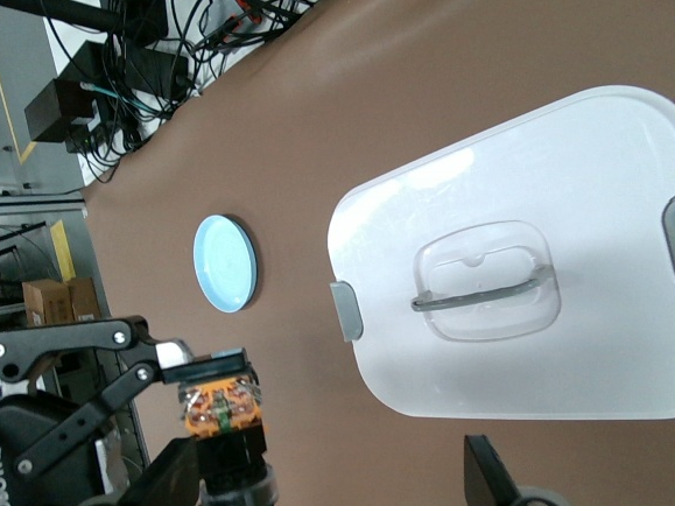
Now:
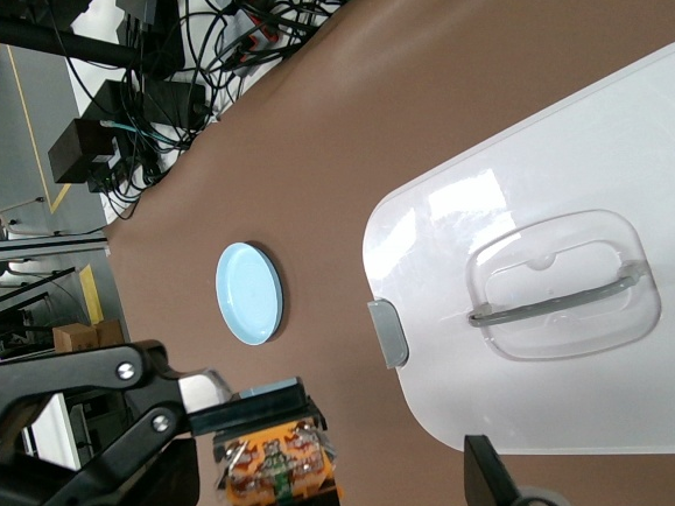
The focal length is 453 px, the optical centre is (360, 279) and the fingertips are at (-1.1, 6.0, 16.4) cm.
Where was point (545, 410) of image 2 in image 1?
[469, 383]
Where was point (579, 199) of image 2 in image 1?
[506, 211]
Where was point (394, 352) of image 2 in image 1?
[351, 328]
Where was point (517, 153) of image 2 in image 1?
[461, 165]
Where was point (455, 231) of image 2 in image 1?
[406, 227]
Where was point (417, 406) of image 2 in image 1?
[368, 374]
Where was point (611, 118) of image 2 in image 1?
[533, 146]
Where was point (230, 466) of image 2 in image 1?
[189, 405]
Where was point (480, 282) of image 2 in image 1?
[425, 273]
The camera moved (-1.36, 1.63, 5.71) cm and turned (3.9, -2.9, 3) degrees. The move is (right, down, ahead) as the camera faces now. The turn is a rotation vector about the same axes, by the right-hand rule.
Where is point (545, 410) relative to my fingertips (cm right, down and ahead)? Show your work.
In image 1: (469, 383)
Lens distortion: small
Without the rotation = (469, 383) rotated by (-3.9, 2.9, -3) degrees = (502, 411)
Parallax in x = 502 - 545 = -43 px
Pixels from centre = 502 - 360 = 142 px
Depth = (focal length * move right - pixels from centre * move ahead) / parallax = (453 * (-1.36) - 142 * 5.71) / (-43) = (-616.08 - 810.82) / (-43) = -1426.9 / (-43) = 33.2 cm
Right of the camera ~ 13.7 cm
Down from the camera ~ 9.8 cm
From the fingertips = (right, down, depth) - fingertips = (13.7, 9.8, 33.2) - (-1.1, 6.0, 16.4) = (14.8, 3.8, 16.8) cm
Would the fingertips close on that exact spot? no
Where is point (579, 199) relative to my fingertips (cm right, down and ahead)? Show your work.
In image 1: (506, 211)
Lens distortion: small
Without the rotation = (506, 211) rotated by (-3.9, 2.9, -3) degrees = (527, 233)
Parallax in x = 527 - 579 = -52 px
Pixels from centre = 527 - 360 = 167 px
Depth = (focal length * move right - pixels from centre * move ahead) / parallax = (453 * (-1.36) - 167 * 5.71) / (-52) = (-616.08 - 953.57) / (-52) = -1569.65 / (-52) = 30.2 cm
Right of the camera ~ 14.8 cm
Down from the camera ~ -5.3 cm
From the fingertips = (right, down, depth) - fingertips = (14.8, -5.3, 30.2) - (-1.1, 6.0, 16.4) = (15.9, -11.3, 13.8) cm
Would the fingertips close on that exact spot? no
